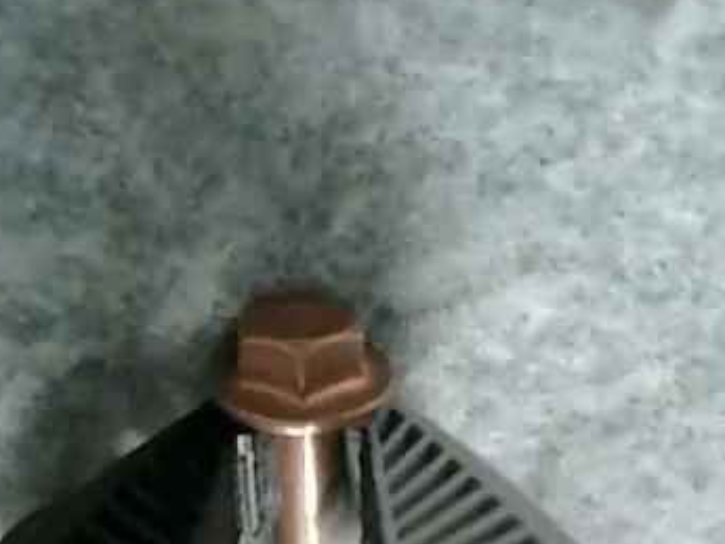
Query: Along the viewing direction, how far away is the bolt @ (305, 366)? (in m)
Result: Maybe 0.110 meters.
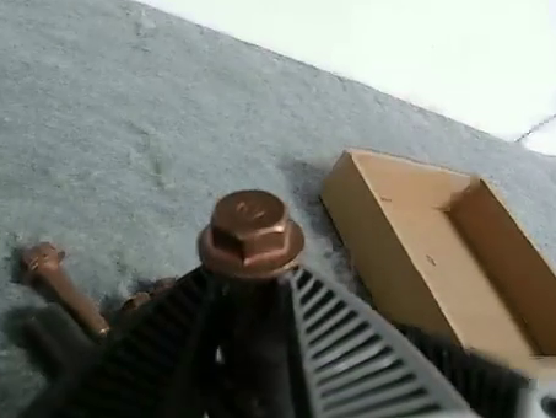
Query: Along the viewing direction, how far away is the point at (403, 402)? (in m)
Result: Maybe 0.088 meters.
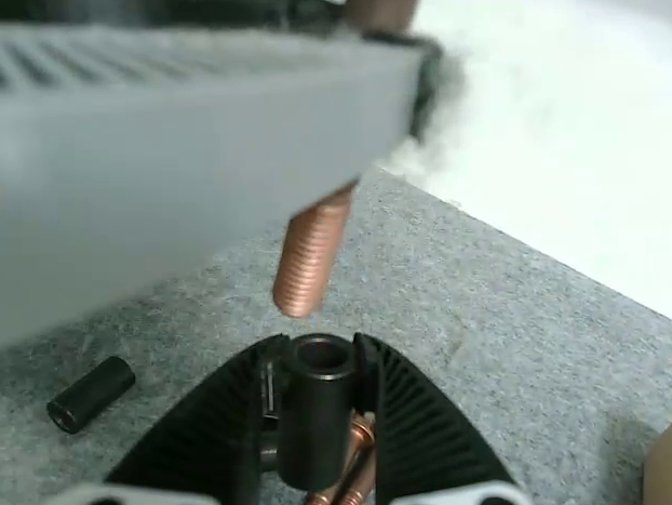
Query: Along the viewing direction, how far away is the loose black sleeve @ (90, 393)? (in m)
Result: Maybe 0.218 meters.
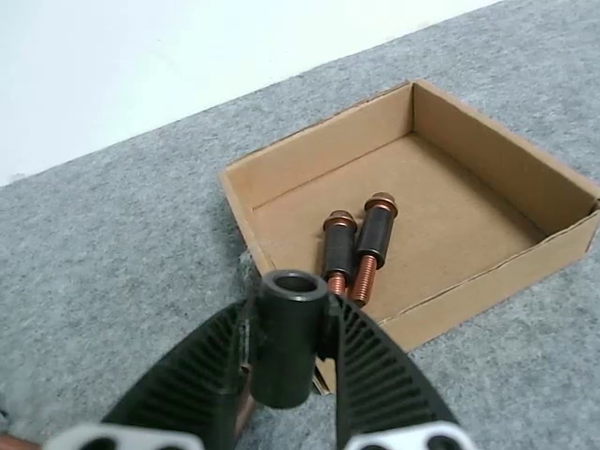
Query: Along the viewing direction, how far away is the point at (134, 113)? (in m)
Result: Maybe 0.424 meters.
